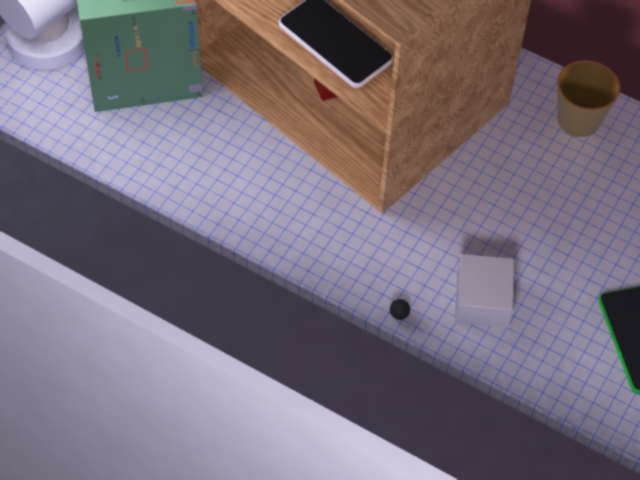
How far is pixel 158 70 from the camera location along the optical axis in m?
2.17

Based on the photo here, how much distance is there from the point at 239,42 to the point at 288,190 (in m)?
0.28

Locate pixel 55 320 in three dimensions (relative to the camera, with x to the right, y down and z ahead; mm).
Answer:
(-318, 97, 1830)

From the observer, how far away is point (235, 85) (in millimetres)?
2246

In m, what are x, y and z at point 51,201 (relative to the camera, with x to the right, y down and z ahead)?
(-0.570, -0.082, 3.230)

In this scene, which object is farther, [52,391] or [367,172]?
[367,172]

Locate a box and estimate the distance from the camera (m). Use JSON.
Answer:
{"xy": [484, 290], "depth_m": 2.019}

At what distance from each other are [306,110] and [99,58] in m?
0.31

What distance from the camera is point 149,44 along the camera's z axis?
211.9 centimetres

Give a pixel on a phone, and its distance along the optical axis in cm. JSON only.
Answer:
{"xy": [336, 41], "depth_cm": 205.1}

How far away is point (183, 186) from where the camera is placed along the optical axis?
215.5cm

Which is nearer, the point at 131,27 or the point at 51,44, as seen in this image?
the point at 131,27

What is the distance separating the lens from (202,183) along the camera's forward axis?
2159 mm

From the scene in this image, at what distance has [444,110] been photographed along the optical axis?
6.794 ft

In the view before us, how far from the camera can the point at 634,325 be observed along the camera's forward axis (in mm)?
2043

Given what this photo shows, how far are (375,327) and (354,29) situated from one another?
0.41 m

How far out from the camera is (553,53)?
2.62 metres

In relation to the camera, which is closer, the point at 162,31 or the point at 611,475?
the point at 162,31

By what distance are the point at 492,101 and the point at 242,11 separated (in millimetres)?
387
